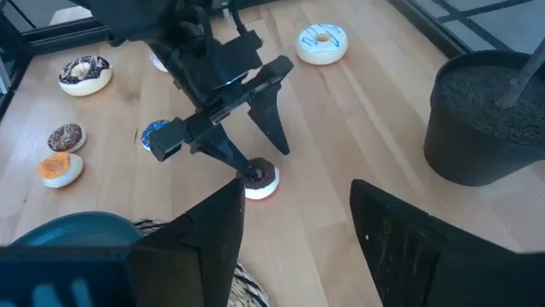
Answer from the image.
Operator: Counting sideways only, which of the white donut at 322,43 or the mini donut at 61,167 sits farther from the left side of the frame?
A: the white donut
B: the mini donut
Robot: A: the white donut
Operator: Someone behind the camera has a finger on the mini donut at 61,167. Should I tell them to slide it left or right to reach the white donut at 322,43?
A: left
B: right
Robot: B: right
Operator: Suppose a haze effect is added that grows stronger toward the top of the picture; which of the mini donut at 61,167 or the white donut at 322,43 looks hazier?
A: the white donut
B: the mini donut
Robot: A: the white donut
